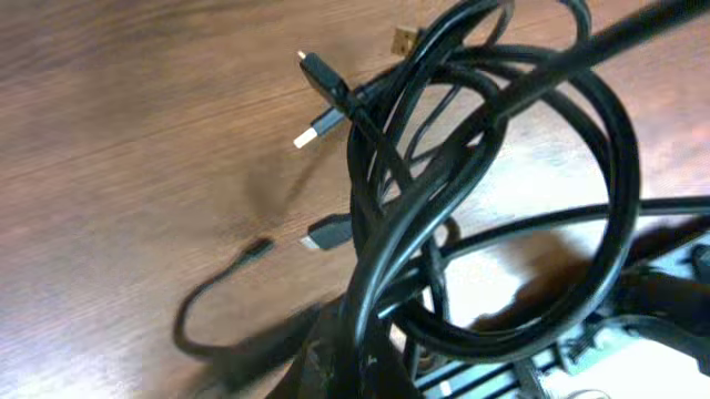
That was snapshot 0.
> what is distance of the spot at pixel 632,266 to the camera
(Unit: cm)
34.0 cm.
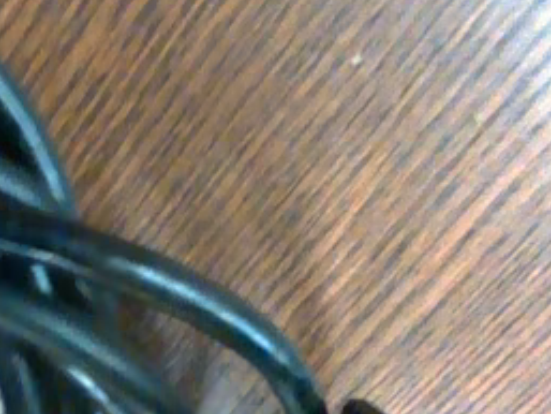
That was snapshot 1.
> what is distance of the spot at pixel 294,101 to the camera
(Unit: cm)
9.0 cm.
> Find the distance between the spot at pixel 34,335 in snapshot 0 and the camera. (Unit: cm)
25.2 cm.
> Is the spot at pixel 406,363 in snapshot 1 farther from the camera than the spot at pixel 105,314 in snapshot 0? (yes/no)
No.
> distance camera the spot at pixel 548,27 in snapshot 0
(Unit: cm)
32.7 cm.
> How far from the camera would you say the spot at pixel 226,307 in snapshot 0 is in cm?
28.0 cm.
